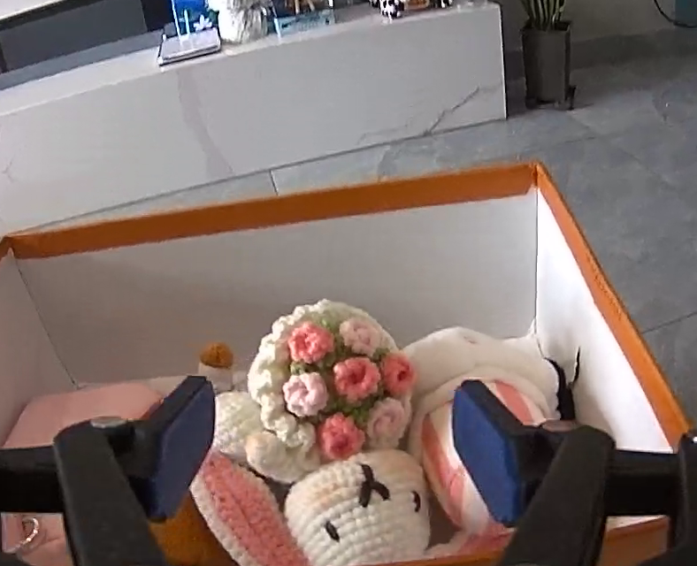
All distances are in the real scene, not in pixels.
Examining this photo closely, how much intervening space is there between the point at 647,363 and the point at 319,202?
0.178 m

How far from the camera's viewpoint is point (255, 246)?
0.333 m

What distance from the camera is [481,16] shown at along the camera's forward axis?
4.788ft

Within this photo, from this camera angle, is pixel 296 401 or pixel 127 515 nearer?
pixel 127 515

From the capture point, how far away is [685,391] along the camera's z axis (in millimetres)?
833

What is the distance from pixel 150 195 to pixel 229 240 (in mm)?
1275

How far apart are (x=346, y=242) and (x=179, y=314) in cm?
10.2

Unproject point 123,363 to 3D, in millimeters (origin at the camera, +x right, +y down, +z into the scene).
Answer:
(-134, 49, 381)

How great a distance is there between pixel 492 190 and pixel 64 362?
27.0cm

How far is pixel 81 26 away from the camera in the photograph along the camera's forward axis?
1515mm

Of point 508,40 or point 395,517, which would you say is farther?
point 508,40

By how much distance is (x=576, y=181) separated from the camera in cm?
133.9

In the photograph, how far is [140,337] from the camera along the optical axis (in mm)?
368

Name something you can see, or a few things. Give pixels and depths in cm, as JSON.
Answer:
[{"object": "bouquet", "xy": [340, 384], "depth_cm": 23.5}, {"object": "box", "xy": [260, 210], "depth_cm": 32.3}]

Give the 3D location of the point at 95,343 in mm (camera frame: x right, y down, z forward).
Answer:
(-148, 37, 371)

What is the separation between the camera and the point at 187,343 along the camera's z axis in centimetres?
37.1

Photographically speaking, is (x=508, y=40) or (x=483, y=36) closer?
(x=483, y=36)

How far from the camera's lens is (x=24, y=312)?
34.2 centimetres
